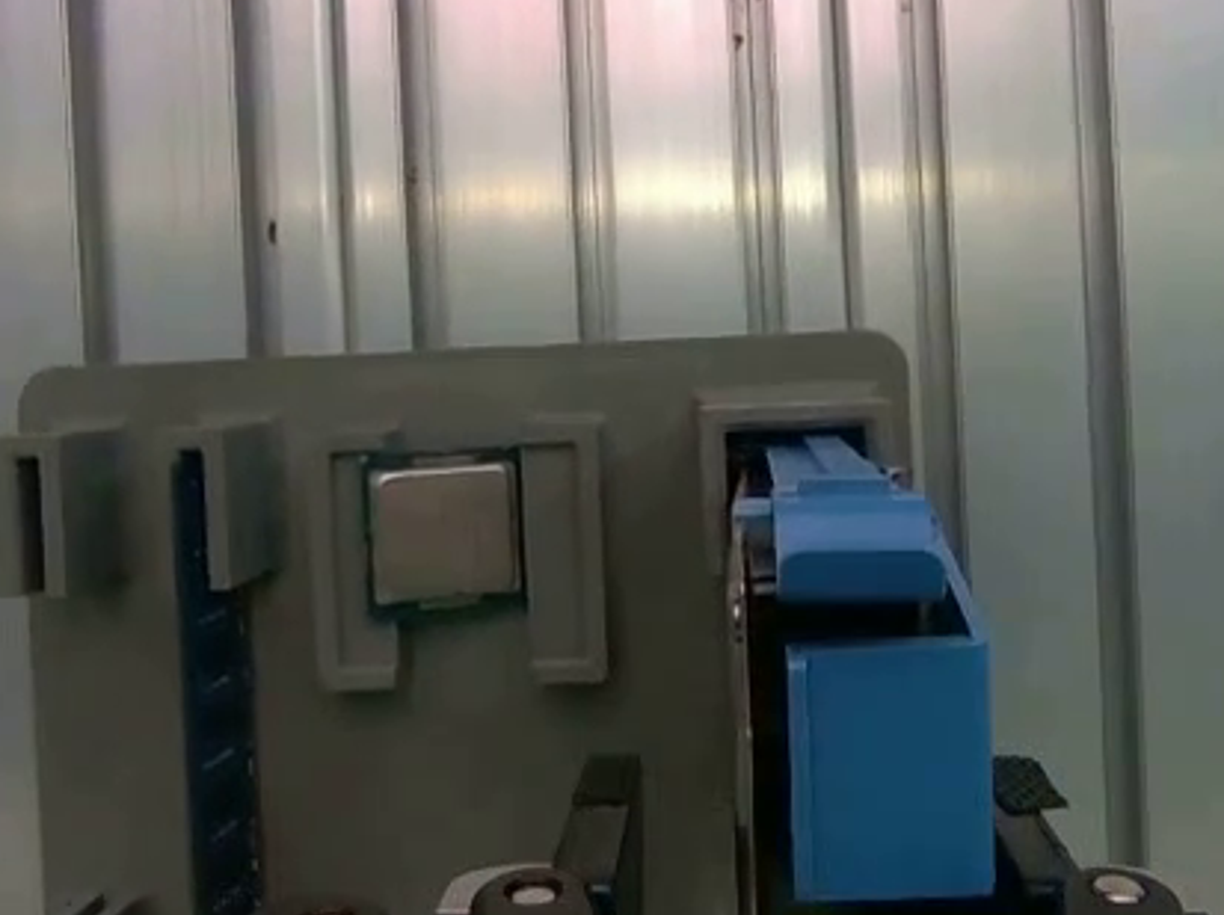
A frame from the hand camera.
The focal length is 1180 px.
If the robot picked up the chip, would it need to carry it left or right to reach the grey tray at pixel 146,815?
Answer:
Left.
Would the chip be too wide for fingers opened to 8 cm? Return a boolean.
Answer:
False
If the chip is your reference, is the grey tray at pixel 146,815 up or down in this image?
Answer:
Down.
